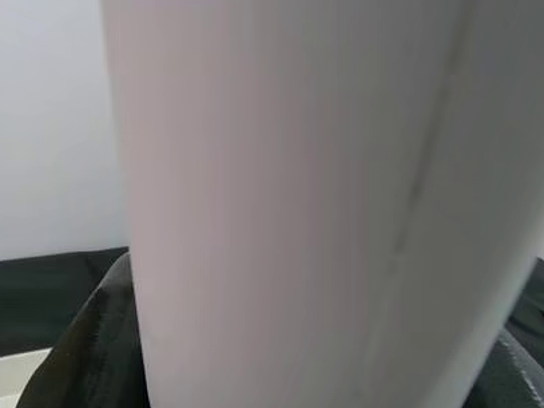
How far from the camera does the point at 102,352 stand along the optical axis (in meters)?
0.062

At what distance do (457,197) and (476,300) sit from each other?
0.046 feet

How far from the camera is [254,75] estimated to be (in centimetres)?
4.7

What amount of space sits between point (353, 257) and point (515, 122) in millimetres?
18

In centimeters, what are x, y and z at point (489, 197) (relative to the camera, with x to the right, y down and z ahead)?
(2.0, -0.1, 5.2)

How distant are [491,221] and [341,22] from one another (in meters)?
0.024

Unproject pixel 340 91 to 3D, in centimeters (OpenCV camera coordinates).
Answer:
(0.6, -0.9, 4.6)

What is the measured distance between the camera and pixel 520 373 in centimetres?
6.8

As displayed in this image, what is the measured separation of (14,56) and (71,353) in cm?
40.5

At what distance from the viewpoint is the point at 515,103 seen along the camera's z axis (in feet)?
0.156

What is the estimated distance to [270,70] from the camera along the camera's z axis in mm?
46

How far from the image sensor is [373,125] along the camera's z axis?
0.155 feet

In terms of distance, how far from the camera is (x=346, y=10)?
44mm

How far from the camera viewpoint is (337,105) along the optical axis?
0.047 metres

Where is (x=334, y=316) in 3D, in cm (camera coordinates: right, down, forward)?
(0.6, 1.2, 5.6)

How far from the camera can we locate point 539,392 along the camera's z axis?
0.067 metres

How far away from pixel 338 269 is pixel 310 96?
17mm
